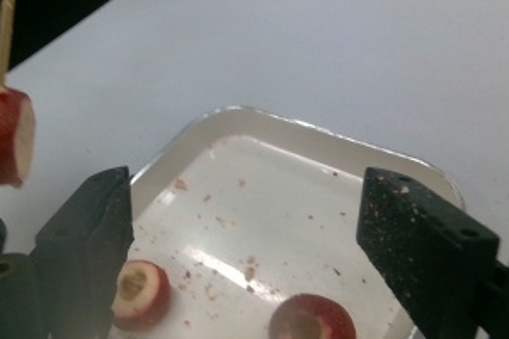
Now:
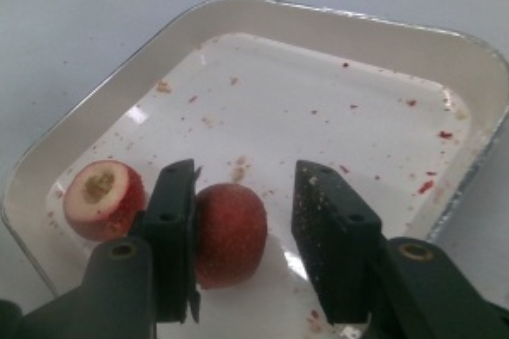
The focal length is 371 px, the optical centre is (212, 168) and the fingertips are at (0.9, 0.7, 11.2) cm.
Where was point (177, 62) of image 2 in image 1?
[192, 160]
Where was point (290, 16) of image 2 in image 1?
[287, 129]
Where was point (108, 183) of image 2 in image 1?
[140, 280]
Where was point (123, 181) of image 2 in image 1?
[154, 281]
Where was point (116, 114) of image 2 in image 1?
[140, 209]
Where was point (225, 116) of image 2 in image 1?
[236, 217]
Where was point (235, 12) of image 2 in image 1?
[240, 120]
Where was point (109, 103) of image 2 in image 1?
[135, 199]
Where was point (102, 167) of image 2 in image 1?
[135, 267]
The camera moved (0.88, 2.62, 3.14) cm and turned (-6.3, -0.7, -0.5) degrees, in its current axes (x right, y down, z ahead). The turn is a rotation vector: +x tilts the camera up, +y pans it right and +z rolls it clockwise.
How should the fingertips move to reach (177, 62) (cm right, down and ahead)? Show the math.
Same point in image 1: (192, 160)
Lens distortion: small
With the camera's turn undone = (192, 160) rotated by (6.3, 0.7, 0.5) degrees = (197, 119)
Shift in y = 119 - 62 = 57 px
Pixels from centre = 119 - 168 = -49 px
Depth = (focal length × move down - pixels from centre × move ahead) / shift = (371 × 2.62 - (-49) × 3.14) / 57 = (972.02 - (-153.86)) / 57 = 1125.88 / 57 = 19.8 cm
Right of the camera = (x - centre x) × depth / focal length = (177 - 212) × 19.8 / 371 = -1.9 cm
Down from the camera = (y - centre y) × depth / focal length = (62 - 168) × 19.8 / 371 = -5.7 cm
From the fingertips = (right, down, depth) - fingertips = (-1.9, -5.7, 19.8) - (0.9, 0.7, 11.2) = (-2.8, -6.4, 8.6) cm
Between the fingers? no
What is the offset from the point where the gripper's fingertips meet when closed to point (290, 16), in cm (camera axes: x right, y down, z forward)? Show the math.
Same point in image 1: (287, 129)
Lens distortion: small
With the camera's turn undone = (287, 129) rotated by (6.3, 0.7, 0.5) degrees = (294, 88)
Shift in y = 88 - 16 = 72 px
Pixels from centre = 88 - 168 = -80 px
Depth = (focal length × move down - pixels from centre × move ahead) / shift = (371 × 2.62 - (-80) × 3.14) / 72 = (972.02 - (-251.2)) / 72 = 1223.22 / 72 = 17.0 cm
Right of the camera = (x - centre x) × depth / focal length = (290 - 212) × 17.0 / 371 = 3.6 cm
Down from the camera = (y - centre y) × depth / focal length = (16 - 168) × 17.0 / 371 = -7.0 cm
From the fingertips = (right, down, depth) - fingertips = (3.6, -7.0, 17.0) - (0.9, 0.7, 11.2) = (2.7, -7.7, 5.8) cm
Between the fingers? no
